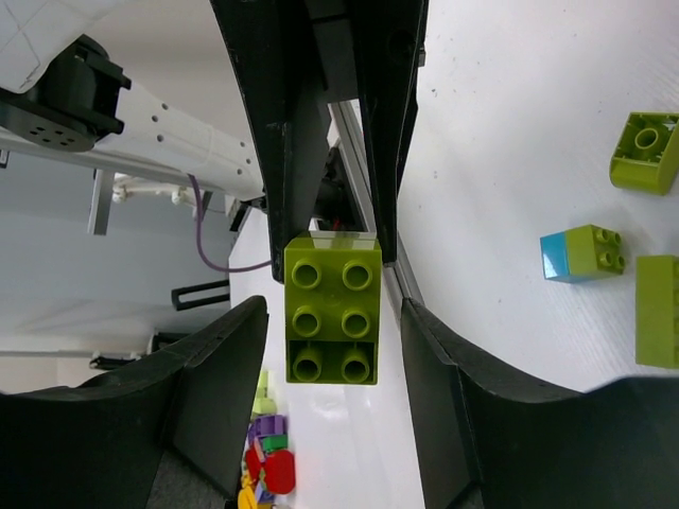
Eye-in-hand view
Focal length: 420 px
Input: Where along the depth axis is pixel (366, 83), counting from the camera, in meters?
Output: About 0.130m
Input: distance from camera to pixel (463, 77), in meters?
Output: About 0.449m
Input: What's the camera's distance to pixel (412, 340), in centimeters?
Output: About 11.8cm
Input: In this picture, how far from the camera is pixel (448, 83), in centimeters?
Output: About 46.9cm
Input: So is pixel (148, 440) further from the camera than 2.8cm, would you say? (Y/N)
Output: Y
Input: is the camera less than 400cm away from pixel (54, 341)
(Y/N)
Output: Y
